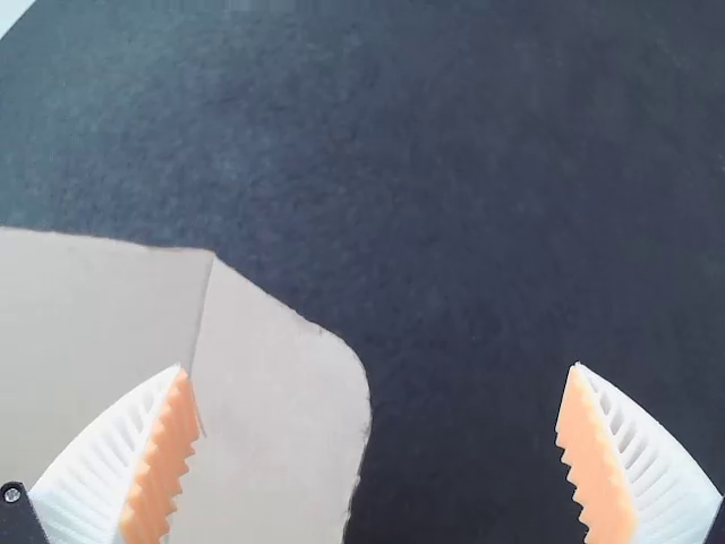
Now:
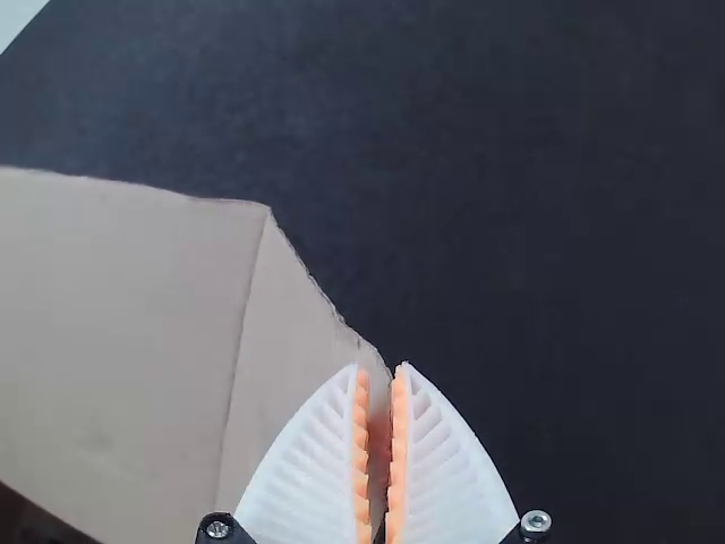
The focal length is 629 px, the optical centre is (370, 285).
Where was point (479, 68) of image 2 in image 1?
[396, 100]
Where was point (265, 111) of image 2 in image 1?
[193, 156]
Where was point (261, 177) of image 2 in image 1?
[193, 220]
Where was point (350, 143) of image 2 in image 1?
[275, 182]
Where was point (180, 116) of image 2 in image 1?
[114, 165]
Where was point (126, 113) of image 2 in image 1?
[63, 165]
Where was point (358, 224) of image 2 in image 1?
[287, 260]
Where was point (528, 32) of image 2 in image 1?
[442, 60]
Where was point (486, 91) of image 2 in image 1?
[403, 122]
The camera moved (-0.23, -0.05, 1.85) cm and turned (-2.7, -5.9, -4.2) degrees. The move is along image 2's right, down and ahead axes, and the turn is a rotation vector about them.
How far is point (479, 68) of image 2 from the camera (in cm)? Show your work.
In image 1: (396, 100)
Lens distortion: too large to triangulate
Depth ~ 40.7 cm
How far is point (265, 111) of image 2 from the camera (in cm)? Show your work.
In image 1: (193, 156)
Lens distortion: too large to triangulate
Depth ~ 41.2 cm
